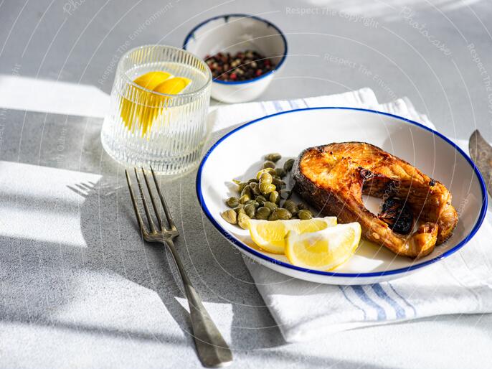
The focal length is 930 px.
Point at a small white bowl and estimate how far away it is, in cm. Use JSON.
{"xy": [237, 42], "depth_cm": 89.4}
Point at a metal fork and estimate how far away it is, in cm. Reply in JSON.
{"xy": [197, 311], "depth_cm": 62.1}
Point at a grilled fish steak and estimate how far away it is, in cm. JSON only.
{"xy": [381, 181], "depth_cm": 69.2}
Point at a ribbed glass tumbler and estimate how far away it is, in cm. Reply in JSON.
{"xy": [158, 110], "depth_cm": 72.4}
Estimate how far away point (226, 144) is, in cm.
72.7
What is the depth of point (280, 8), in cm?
102.0
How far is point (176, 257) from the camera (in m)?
0.65
